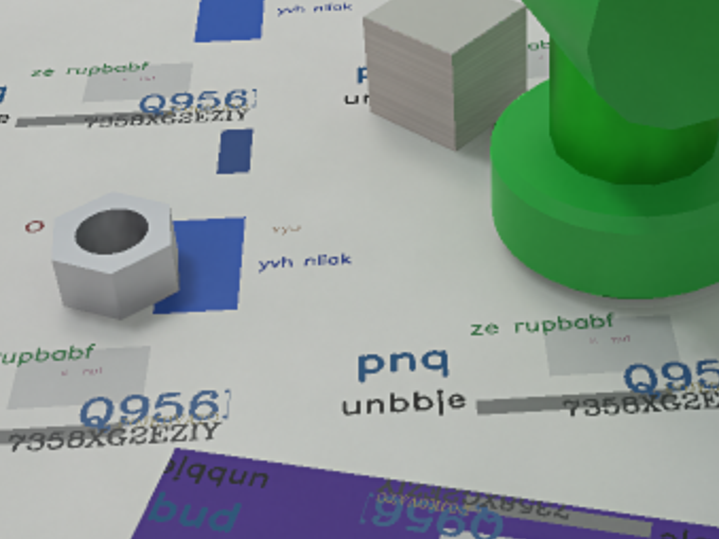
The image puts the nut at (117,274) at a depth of 51 centimeters.
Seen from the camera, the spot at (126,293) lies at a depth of 51 centimeters.
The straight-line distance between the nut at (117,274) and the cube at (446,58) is 14 centimeters.
